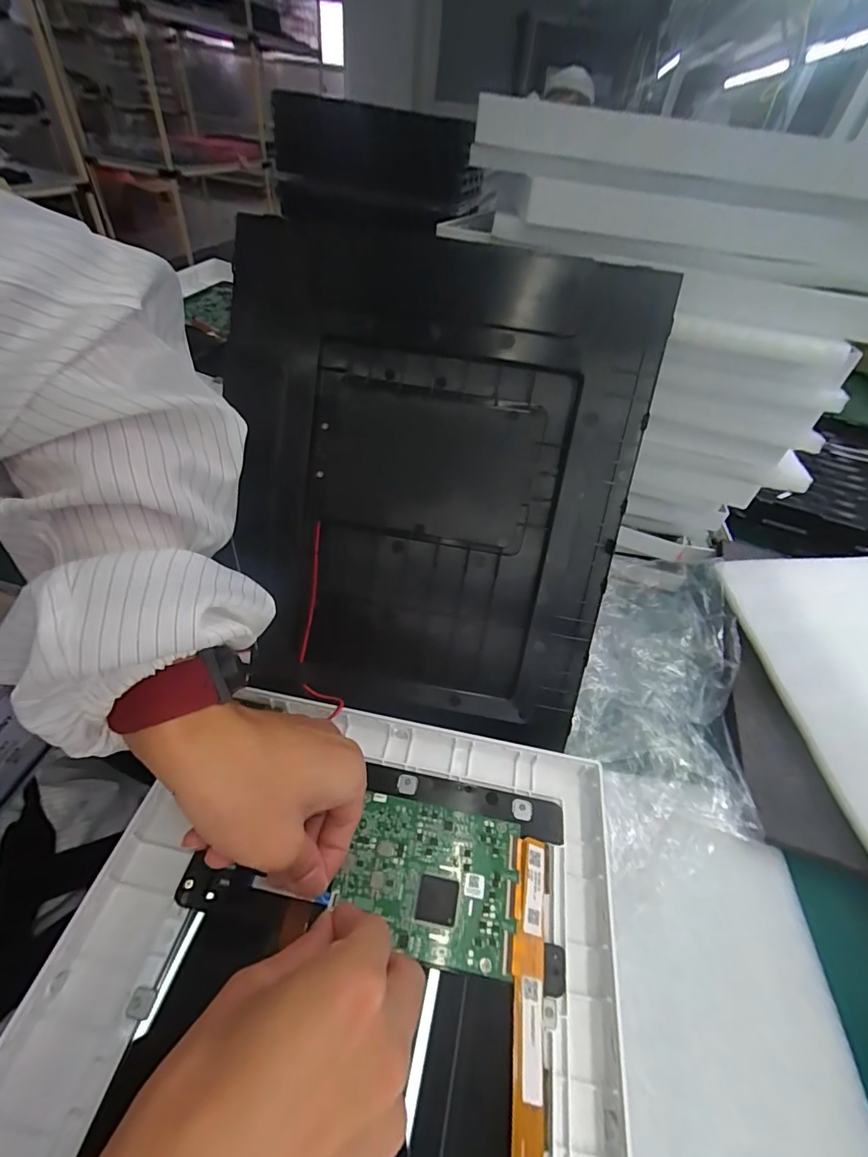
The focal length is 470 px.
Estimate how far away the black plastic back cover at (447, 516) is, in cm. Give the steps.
Opposite edges: (461, 241), (384, 714)
Actual size ≈ 29.4 cm
Apparent size = √((461 - 384)² + (714 - 241)²) = 479 px
Distance from the camera = focal length × actual size / apparent size = 470 × 29.4 / 479 = 28.8 cm
